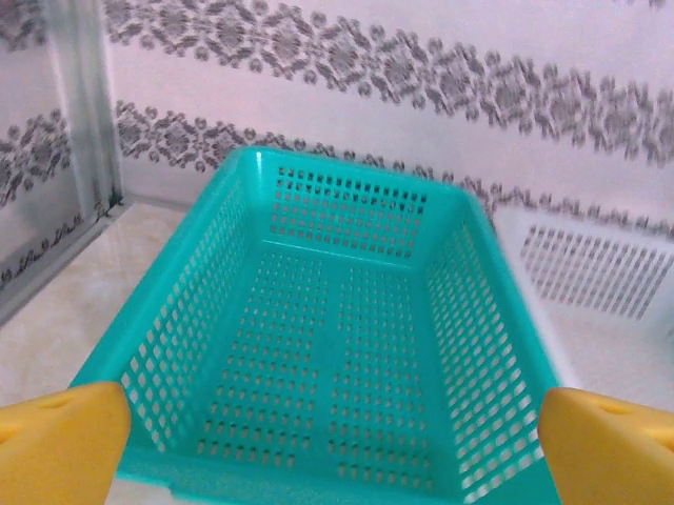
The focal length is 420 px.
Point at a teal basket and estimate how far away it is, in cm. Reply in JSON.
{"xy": [326, 342], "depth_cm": 37.4}
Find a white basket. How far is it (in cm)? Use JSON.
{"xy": [597, 279], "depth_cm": 45.8}
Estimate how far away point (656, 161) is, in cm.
44.9
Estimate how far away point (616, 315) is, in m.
0.469
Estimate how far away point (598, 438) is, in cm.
7.5
